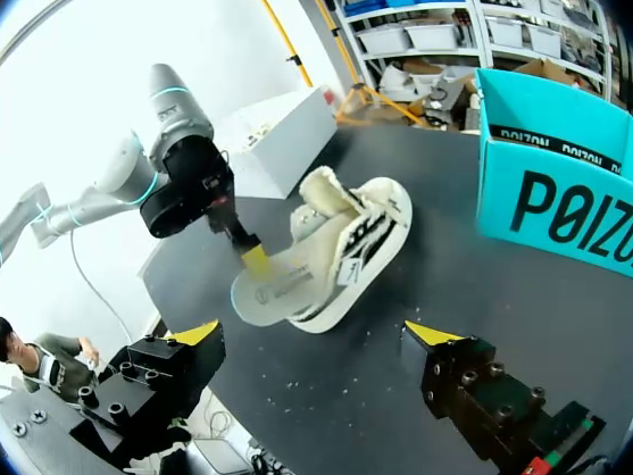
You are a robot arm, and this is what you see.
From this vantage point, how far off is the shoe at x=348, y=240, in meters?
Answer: 0.264 meters, roughly.
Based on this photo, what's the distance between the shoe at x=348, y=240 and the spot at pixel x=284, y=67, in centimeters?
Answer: 217.0 centimeters or so.
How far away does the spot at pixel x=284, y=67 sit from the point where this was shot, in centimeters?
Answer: Looks like 176.2 centimeters.
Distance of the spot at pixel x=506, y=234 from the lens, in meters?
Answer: Maybe 0.253 meters.
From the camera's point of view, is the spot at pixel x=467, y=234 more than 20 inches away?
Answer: nope
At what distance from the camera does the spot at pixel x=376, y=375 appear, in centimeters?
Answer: The spot at pixel x=376, y=375 sits about 24.0 centimeters away.
